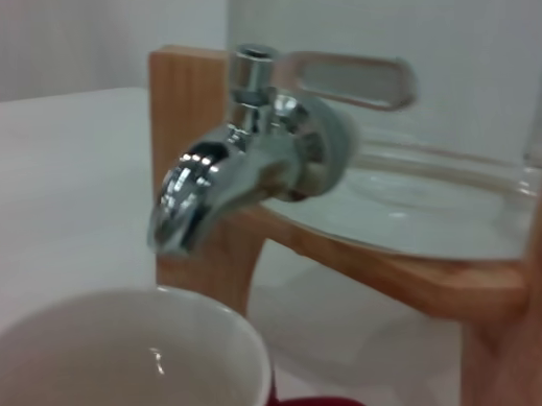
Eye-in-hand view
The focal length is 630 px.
Which one is more distant from the lens: pixel (248, 57) or pixel (509, 355)?
Answer:
pixel (509, 355)
What distance separates the faucet at (242, 162) from the camera (millimeters)?
Answer:
176
i need the depth for pixel (52, 171)
(in millimeters)
Answer:
507
Does pixel (48, 278) or pixel (154, 100) sit farther from the camera?
Answer:
pixel (48, 278)
Quick one: depth of pixel (356, 145) (millimeters)?
Answer:
198
What's the distance to pixel (338, 315) from the camera position (millimeters)?
Answer:
349
